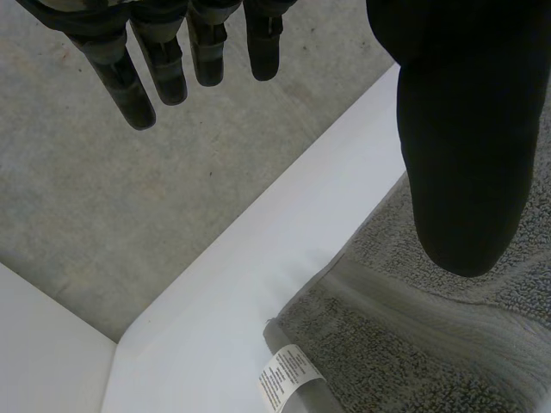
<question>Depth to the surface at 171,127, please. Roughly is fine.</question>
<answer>62 centimeters</answer>
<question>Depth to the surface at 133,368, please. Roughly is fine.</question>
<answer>50 centimeters</answer>
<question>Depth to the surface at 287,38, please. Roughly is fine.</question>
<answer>66 centimeters</answer>
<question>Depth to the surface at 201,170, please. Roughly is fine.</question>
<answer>65 centimeters</answer>
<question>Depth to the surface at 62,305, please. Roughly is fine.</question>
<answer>60 centimeters</answer>
